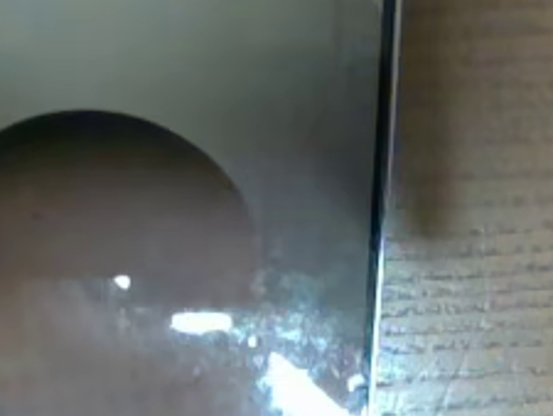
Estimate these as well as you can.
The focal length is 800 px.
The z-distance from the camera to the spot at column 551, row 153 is 121 mm.
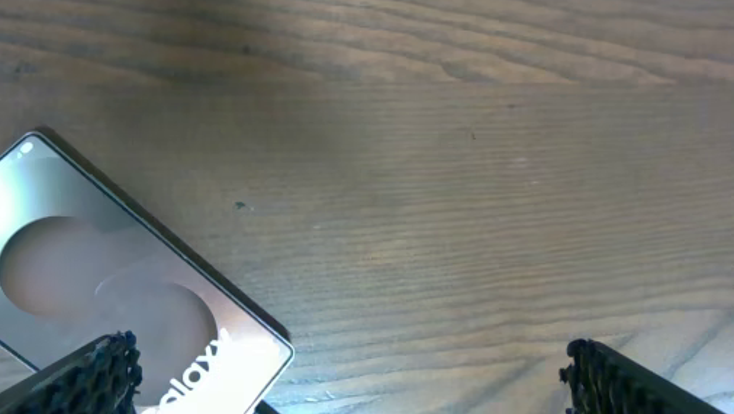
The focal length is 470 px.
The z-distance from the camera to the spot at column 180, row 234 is 237 mm.
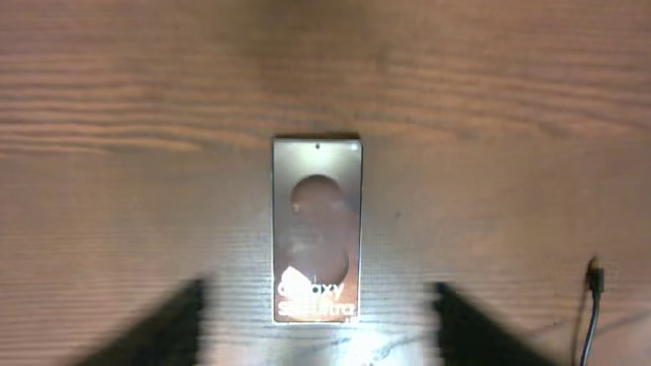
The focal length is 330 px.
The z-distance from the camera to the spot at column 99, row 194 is 276 mm.
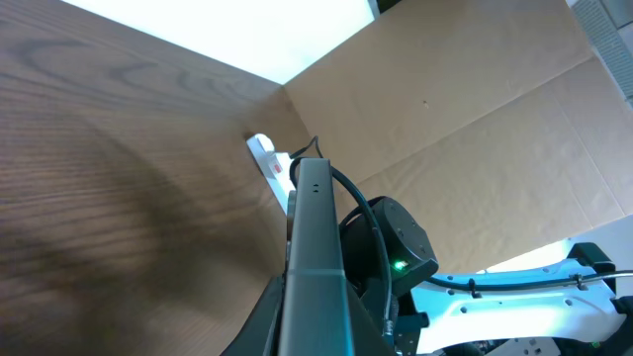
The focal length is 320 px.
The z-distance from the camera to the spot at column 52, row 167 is 301 mm.
